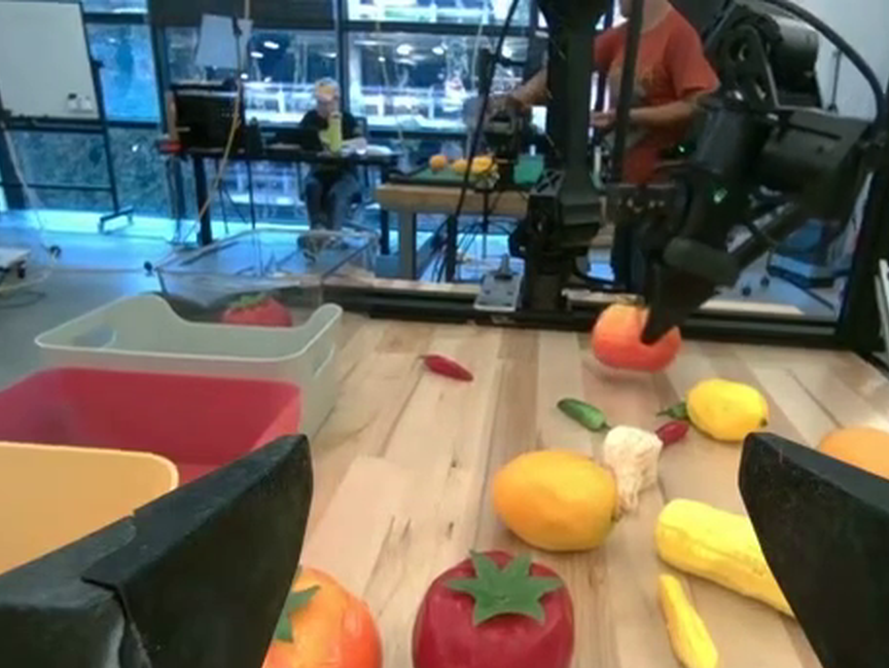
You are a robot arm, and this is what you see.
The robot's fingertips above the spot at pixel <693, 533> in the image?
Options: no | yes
yes

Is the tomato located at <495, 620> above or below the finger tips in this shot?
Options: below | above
below

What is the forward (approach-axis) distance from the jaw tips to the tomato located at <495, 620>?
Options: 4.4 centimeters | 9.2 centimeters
9.2 centimeters

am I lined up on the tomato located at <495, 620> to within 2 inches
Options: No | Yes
No

